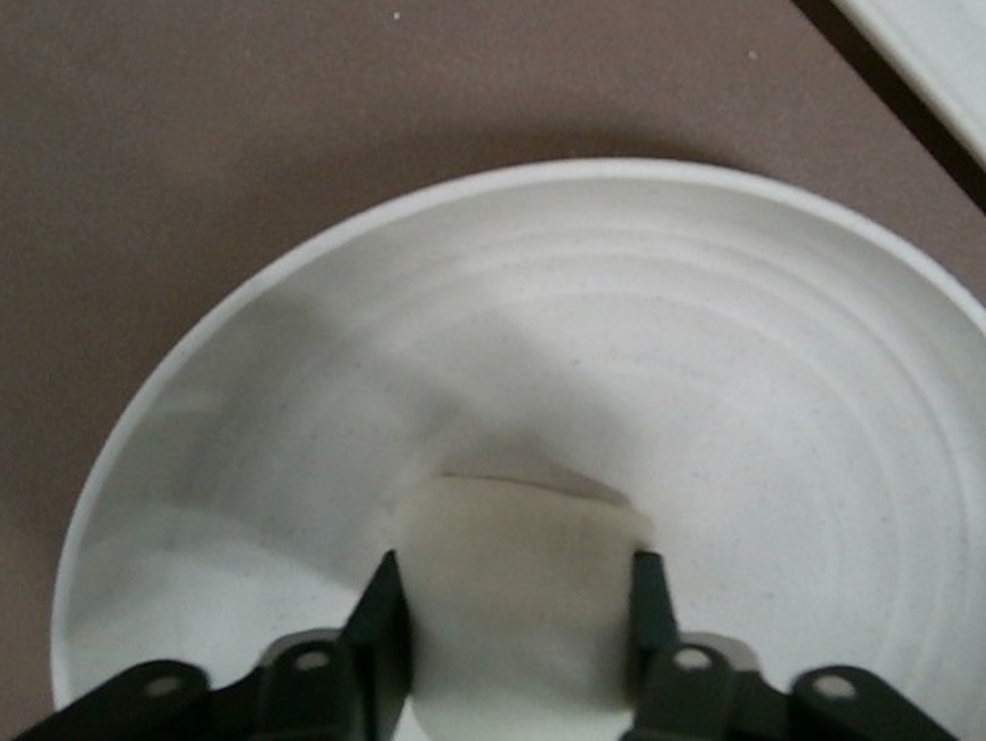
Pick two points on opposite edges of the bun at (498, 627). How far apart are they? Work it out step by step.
Real span ≈ 3.6 cm
Opposite edges: (413, 619), (625, 640)
Span in the image = √((625 − 413)² + (640 − 619)²) = 213 px
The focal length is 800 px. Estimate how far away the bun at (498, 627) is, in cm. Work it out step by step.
Distance from the camera = focal length × real span ÷ span in the image = 800 × 3.6 ÷ 213 = 13.5 cm
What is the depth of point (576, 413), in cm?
16.0
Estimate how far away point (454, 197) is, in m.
0.12
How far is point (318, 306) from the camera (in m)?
0.14
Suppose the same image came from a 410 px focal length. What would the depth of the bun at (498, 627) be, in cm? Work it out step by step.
Distance from the camera = focal length × real span ÷ span in the image = 410 × 3.6 ÷ 213 = 6.9 cm
